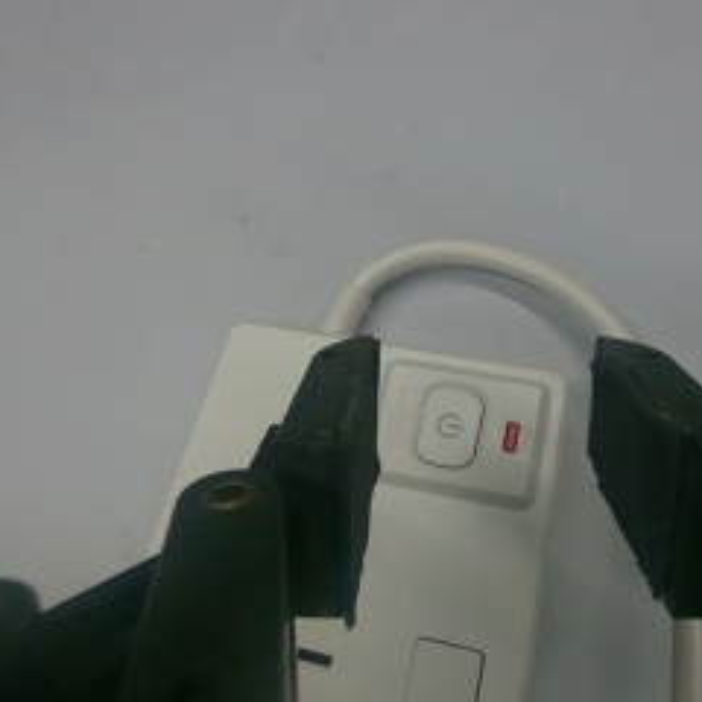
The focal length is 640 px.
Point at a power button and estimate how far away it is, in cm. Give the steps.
Pixel: (448, 431)
Endpoints: (442, 467), (457, 386)
Size in pixels = √((457 − 442)² + (467 − 386)²) = 82 px
Real size ≈ 1.8 cm
Depth = focal length × real size ÷ size in pixels = 640 × 1.8 ÷ 82 = 14.0 cm
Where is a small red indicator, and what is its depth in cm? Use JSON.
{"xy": [513, 428], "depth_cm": 13.8}
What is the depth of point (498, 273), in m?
0.177
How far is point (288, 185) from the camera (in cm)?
20.7
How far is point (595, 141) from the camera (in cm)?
20.0
